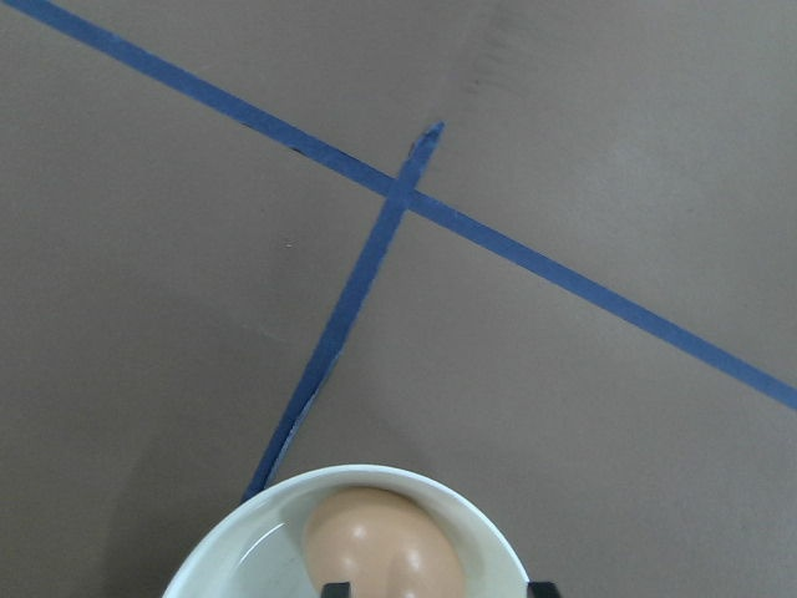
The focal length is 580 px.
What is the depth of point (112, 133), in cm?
23.3
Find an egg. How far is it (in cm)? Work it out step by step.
Position in the image: (369, 538)
Edge pixels: (303, 542), (450, 542)
Size in the image = 450 - 303 = 147 px
True size ≈ 4.7 cm
Distance from the camera = focal length * true size / size in the image = 580 * 4.7 / 147 = 18.5 cm
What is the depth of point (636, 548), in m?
0.248
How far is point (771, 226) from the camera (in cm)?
30.2
